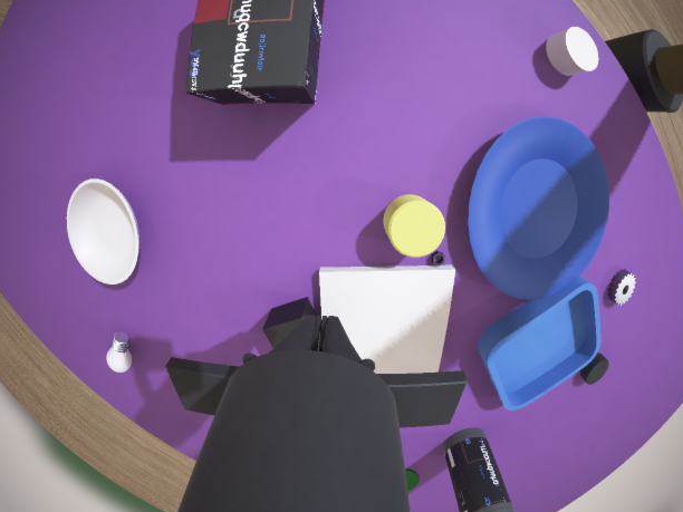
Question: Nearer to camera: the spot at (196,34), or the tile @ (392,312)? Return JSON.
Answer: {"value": "spot at (196,34)"}

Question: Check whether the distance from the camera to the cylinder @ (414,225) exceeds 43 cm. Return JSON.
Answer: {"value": false}

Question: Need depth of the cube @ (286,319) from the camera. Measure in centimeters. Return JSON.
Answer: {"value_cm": 20.9}

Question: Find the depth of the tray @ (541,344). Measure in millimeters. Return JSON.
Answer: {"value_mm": 247}

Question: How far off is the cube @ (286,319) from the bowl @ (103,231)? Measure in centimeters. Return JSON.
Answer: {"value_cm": 18.8}

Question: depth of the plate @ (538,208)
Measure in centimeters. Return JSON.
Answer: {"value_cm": 20.2}

